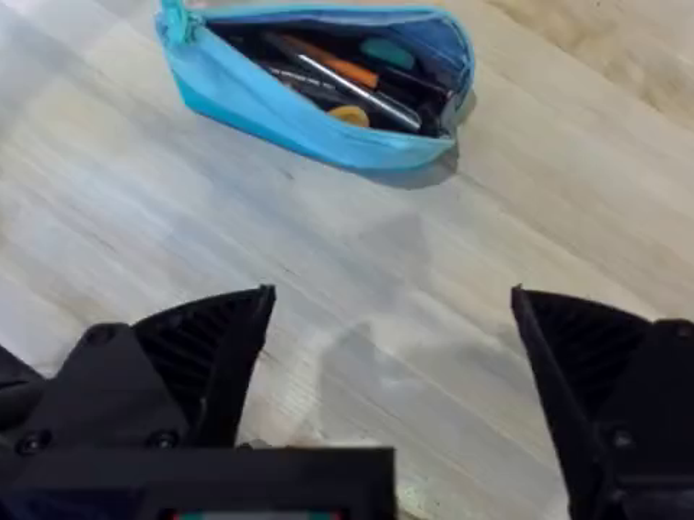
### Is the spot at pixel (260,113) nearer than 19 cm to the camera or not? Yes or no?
no

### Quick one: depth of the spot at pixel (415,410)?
Somewhere near 40.4 cm.

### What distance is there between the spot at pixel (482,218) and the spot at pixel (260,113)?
Close to 18.7 cm.

